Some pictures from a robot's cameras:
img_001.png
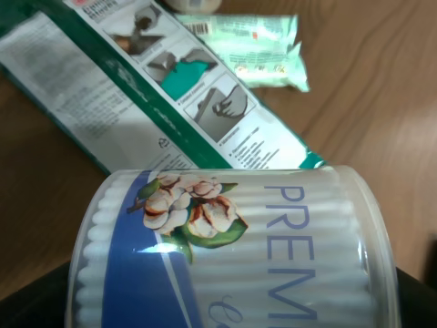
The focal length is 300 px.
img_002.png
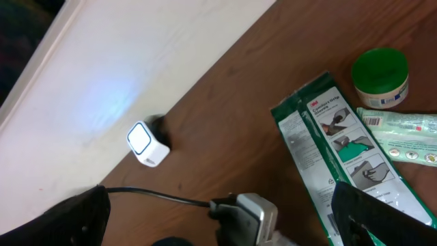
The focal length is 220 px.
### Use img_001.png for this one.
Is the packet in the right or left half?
Left

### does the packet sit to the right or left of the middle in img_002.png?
Right

